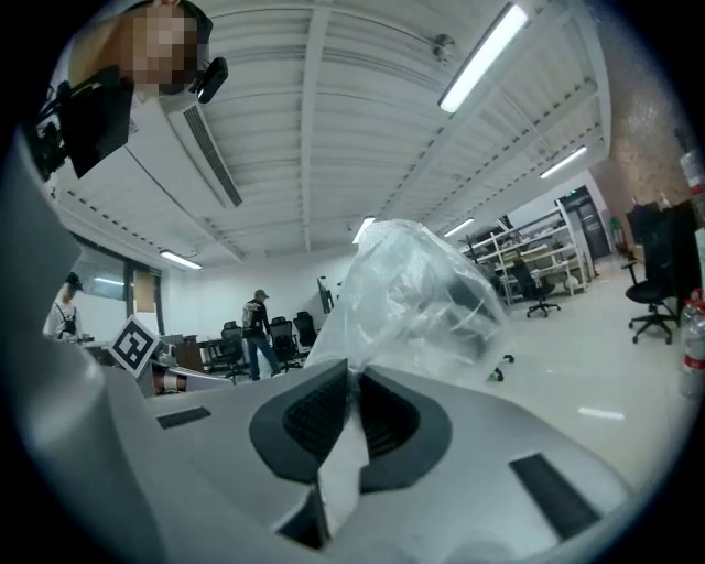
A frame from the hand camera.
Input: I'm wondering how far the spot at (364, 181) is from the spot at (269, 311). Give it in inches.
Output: I'd say 141.8 in.
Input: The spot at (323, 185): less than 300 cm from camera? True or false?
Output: true
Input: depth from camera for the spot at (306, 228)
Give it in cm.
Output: Estimated at 324.2 cm.
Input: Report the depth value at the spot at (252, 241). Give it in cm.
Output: I'd estimate 350.6 cm.
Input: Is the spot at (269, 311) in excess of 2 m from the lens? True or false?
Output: true
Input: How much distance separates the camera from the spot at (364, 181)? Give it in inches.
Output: Estimated at 95.8 in.
